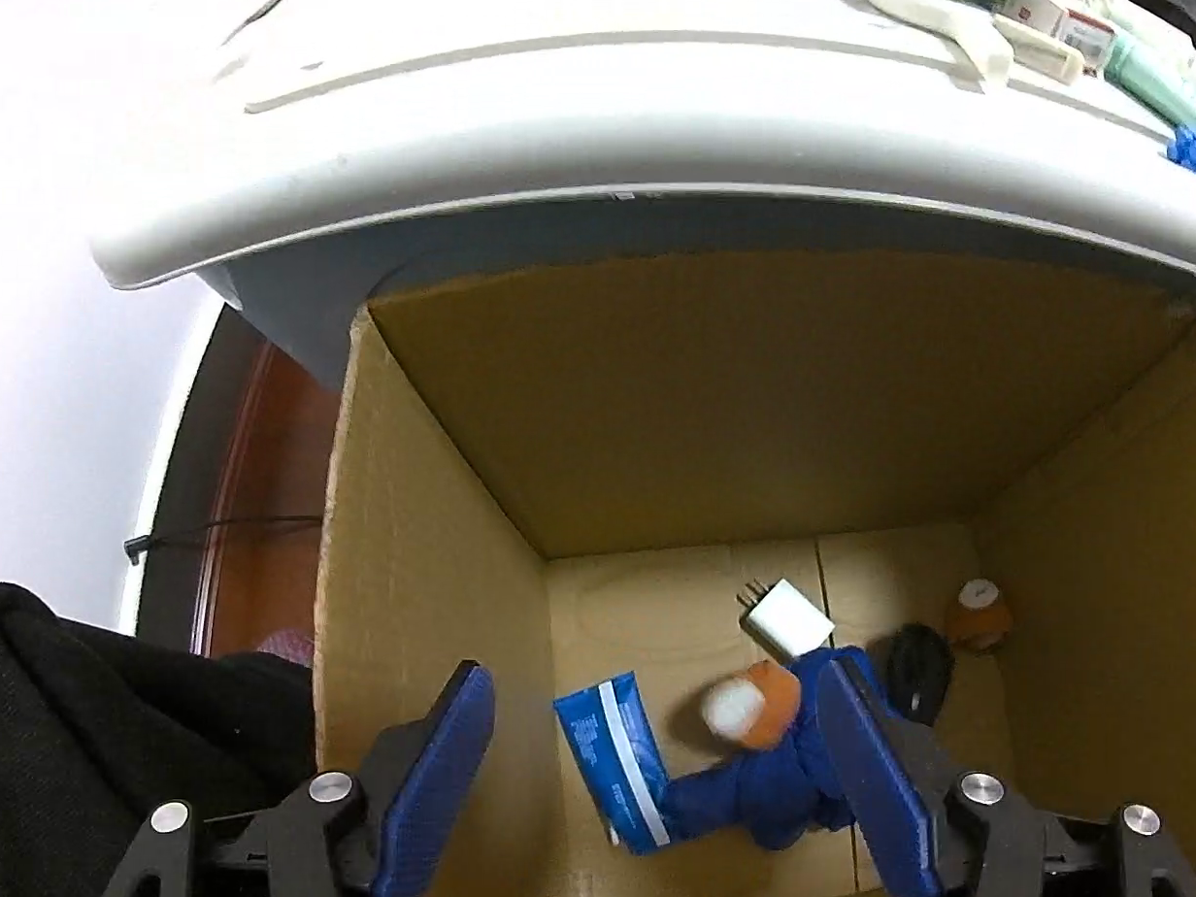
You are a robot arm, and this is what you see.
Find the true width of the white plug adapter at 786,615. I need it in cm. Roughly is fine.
About 5 cm across.
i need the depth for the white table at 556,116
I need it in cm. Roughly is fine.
Roughly 12 cm from the viewpoint.
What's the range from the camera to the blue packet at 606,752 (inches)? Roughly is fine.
Looks like 15 in.
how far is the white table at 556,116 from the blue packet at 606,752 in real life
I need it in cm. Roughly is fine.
About 37 cm apart.
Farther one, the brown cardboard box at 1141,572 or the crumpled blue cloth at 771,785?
Probably the crumpled blue cloth.
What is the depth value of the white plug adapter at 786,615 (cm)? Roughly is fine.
Estimated at 41 cm.
